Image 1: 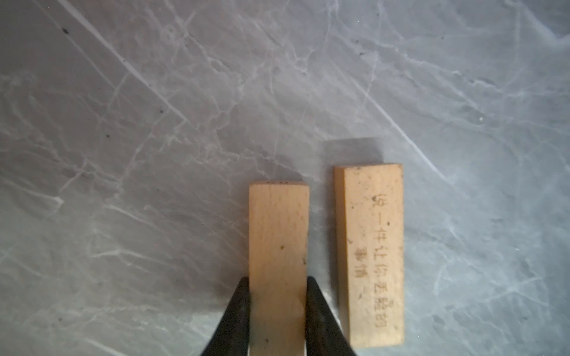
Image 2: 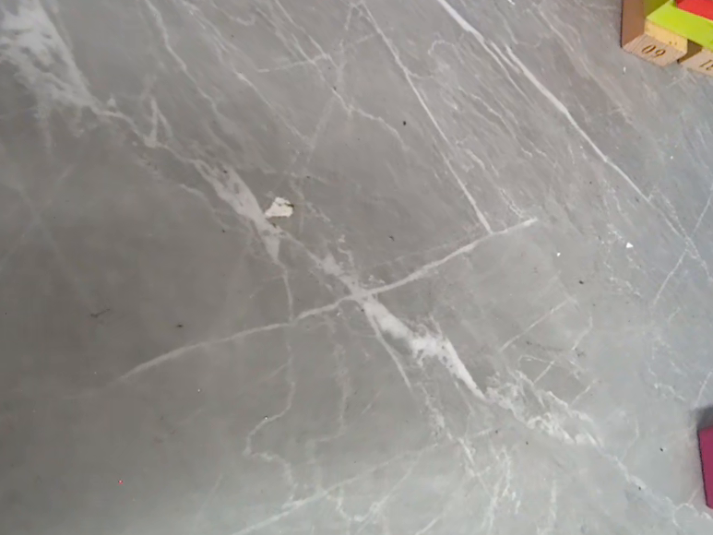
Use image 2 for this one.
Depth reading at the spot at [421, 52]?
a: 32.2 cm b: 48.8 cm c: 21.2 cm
c
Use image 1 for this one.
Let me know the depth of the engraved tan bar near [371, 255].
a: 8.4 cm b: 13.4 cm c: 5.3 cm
a
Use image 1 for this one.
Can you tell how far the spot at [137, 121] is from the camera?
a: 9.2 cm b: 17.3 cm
a
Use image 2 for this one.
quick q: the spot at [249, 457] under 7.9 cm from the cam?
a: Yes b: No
b
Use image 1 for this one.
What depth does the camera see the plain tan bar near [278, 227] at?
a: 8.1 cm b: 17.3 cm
a
